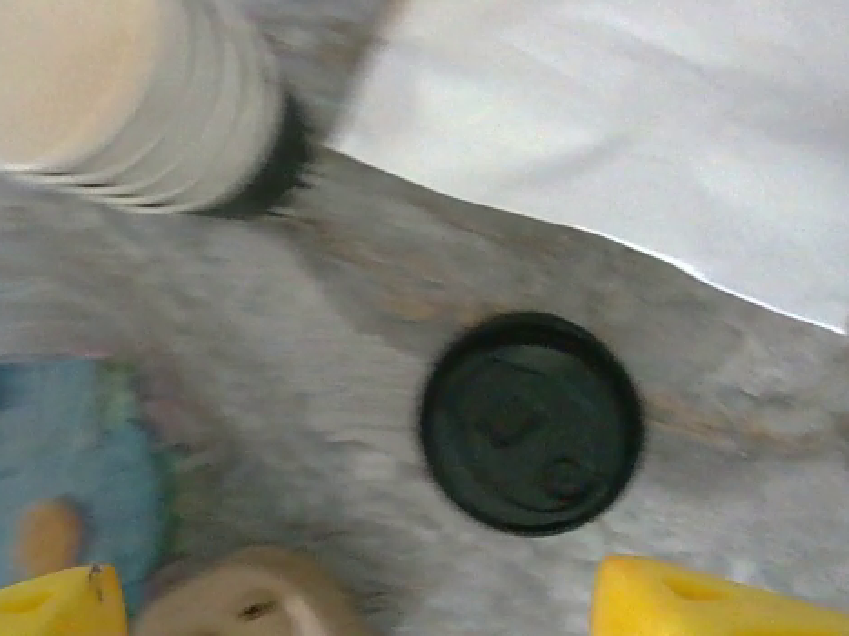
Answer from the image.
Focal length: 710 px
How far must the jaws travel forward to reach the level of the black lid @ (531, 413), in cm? around 16.1cm
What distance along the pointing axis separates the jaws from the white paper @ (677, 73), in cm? around 22.6cm
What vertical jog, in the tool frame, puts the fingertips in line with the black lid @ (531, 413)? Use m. down 0.073m
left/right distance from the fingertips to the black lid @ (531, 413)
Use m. right 0.069m
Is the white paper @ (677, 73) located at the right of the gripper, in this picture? yes
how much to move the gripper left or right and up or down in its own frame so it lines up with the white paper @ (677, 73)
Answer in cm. right 13.0cm, up 4.4cm
